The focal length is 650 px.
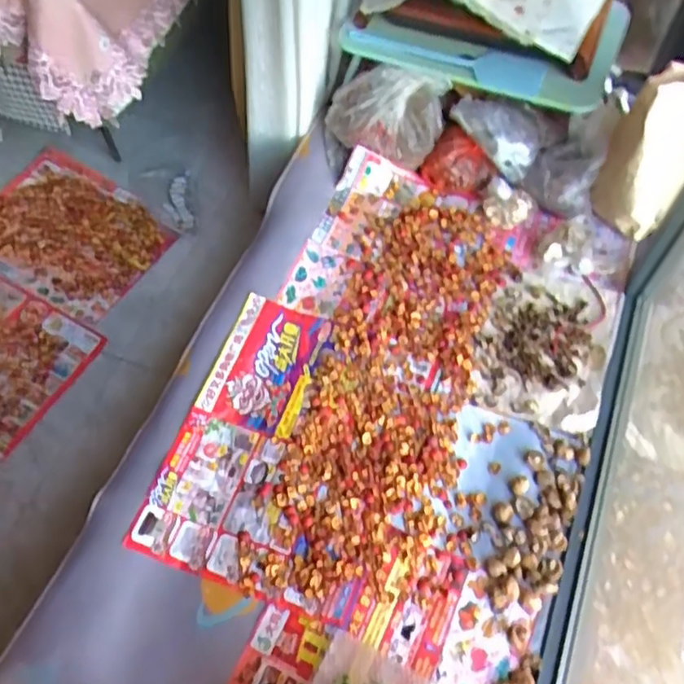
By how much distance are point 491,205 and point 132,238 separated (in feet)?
3.272

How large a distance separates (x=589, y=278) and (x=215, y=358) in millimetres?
812

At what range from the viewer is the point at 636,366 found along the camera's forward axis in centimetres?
129.4

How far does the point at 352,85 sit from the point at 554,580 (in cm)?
105.8

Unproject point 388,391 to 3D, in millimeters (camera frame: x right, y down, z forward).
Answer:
(90, 96, 1261)

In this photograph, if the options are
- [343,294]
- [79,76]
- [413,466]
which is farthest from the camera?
[79,76]

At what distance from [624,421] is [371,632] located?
0.609 metres

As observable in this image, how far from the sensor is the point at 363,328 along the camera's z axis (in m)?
1.327

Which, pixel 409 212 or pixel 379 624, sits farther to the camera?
pixel 409 212

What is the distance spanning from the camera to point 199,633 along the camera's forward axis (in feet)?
3.522

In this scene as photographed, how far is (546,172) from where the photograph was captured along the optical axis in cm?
146.4

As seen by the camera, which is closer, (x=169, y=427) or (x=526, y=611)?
(x=526, y=611)

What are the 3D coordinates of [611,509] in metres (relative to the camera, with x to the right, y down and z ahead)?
(0.478, 0.297, 1.146)

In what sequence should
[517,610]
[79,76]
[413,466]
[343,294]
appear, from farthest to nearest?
[79,76]
[343,294]
[413,466]
[517,610]

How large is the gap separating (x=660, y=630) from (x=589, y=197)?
879 mm

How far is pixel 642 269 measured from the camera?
131.6cm

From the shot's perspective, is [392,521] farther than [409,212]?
No

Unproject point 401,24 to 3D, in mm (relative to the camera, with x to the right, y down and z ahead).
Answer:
(123, -653, 1330)

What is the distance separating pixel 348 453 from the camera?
1.209 meters

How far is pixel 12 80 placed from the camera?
1762mm

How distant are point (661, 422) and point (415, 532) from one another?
20.54 inches

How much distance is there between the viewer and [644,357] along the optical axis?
1299mm

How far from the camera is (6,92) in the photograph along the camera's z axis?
1.859 meters
